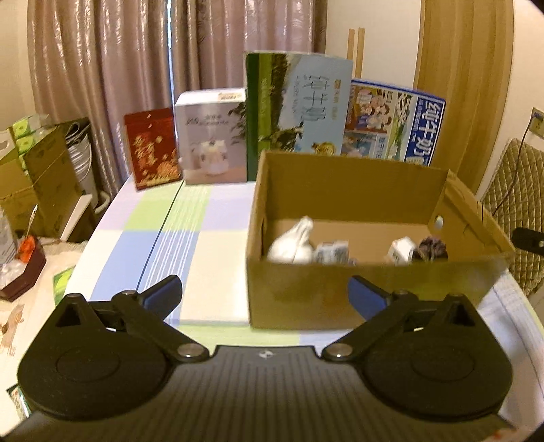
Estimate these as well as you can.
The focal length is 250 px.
How far does pixel (202, 217) lie from the point of view of this shot?
a: 45.1 cm
b: 20.6 cm
=> a
Next, the distance between pixel (98, 39) and pixel (239, 268).
a: 307.2 cm
b: 1324.9 cm
c: 147.9 cm
d: 638.0 cm
=> c
What's the distance from my viewpoint to pixel (454, 246)?
a: 34.4 cm
b: 17.7 cm
c: 66.6 cm
=> a
